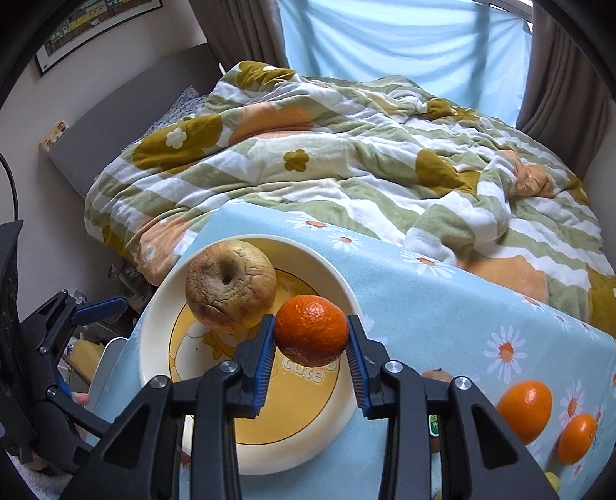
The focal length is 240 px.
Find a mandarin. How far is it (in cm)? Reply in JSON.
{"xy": [311, 327], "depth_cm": 9.7}
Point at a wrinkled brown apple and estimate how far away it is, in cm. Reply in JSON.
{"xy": [231, 276], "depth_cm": 16.1}
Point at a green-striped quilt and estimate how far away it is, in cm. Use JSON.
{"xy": [381, 159], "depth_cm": 51.6}
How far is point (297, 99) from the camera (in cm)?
58.6
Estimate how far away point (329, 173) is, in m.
0.55
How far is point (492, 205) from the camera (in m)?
0.36
